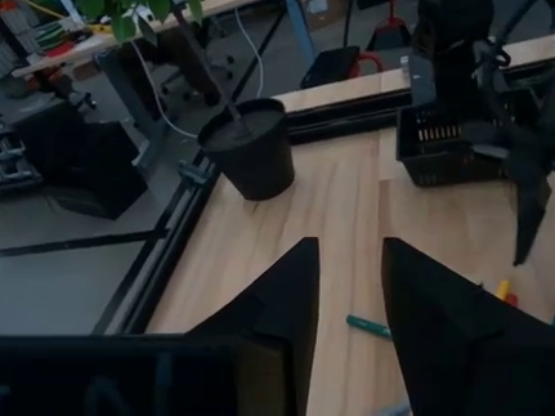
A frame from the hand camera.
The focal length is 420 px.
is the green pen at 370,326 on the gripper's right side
Yes
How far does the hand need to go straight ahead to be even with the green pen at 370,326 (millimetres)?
202 millimetres
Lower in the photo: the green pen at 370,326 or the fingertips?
The green pen at 370,326
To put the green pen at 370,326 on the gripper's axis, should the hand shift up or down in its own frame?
Down
